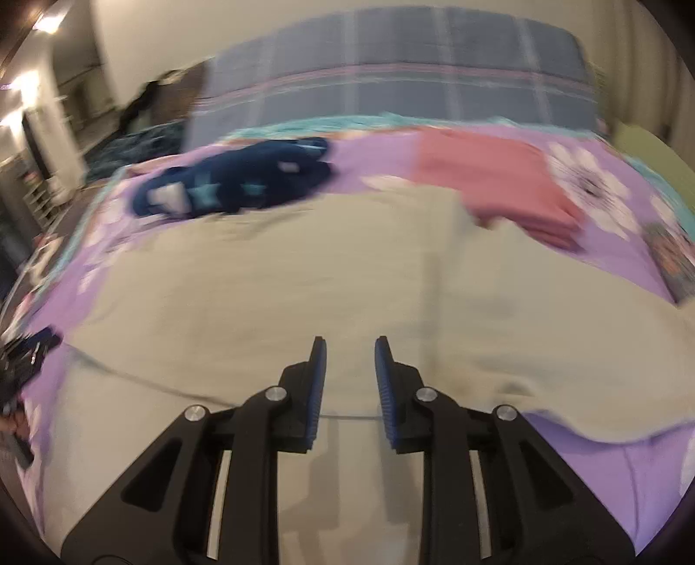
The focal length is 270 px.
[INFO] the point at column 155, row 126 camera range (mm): 825
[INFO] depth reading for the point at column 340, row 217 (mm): 263
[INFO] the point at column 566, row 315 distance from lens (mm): 149
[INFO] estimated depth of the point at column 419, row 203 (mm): 233
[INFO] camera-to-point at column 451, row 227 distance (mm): 203
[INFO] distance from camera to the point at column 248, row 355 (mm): 176
